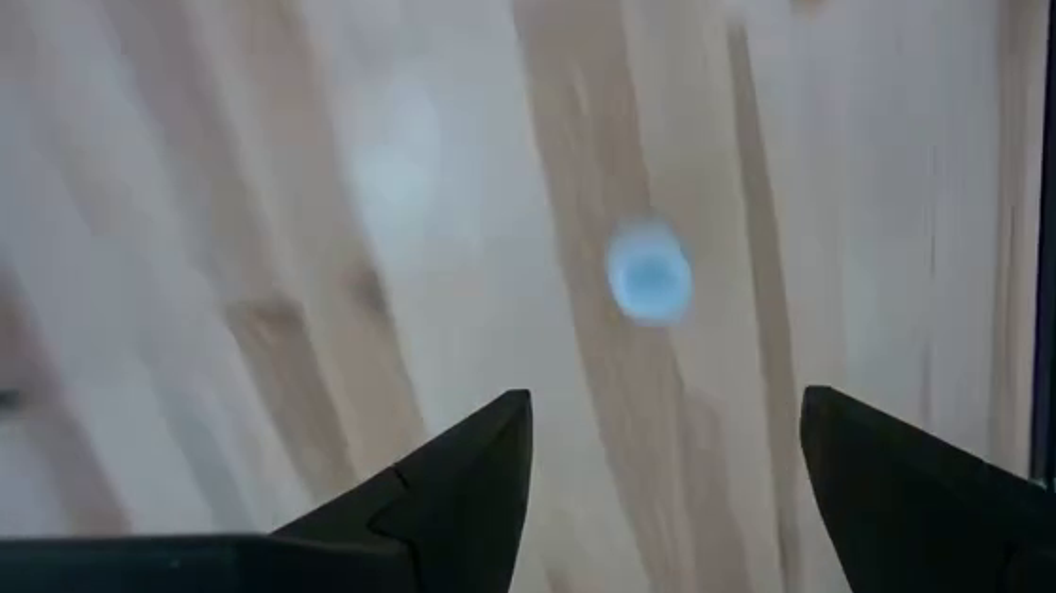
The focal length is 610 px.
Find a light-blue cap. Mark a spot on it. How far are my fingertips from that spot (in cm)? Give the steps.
Where the fingertips would meet: at (667, 417), depth ≈ 11.0 cm
Light-blue cap: at (648, 274), depth ≈ 23.5 cm
Ahead = object depth - fingertip depth = 23.5 - 11.0 = 12.5 cm
Right of the fingertips ≈ 0.5 cm
Down from the fingertips ≈ -3.3 cm
Total distance = sqrt(ahead^2 + right^2 + down^2) = sqrt(12.5^2 + 0.5^2 + (-3.3)^2) = 12.9 cm
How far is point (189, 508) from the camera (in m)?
0.333
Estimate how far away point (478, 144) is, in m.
0.279
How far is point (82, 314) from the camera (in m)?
0.298
